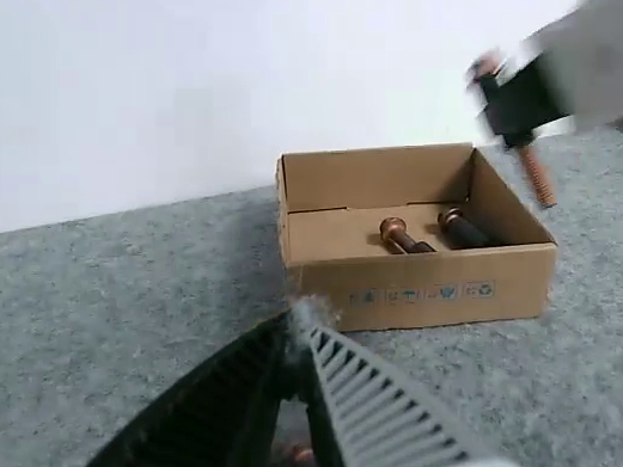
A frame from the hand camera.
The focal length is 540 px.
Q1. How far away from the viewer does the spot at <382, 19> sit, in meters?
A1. Around 0.457 meters.

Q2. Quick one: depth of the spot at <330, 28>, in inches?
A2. It's 17.6 inches away.

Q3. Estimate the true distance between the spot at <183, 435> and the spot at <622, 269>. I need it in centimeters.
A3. 35.1 centimeters

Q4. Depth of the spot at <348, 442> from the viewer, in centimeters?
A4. It's 9.0 centimeters away.

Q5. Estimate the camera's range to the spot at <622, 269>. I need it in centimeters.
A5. I'd estimate 35.6 centimeters.

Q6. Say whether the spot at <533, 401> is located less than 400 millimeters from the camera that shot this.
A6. yep

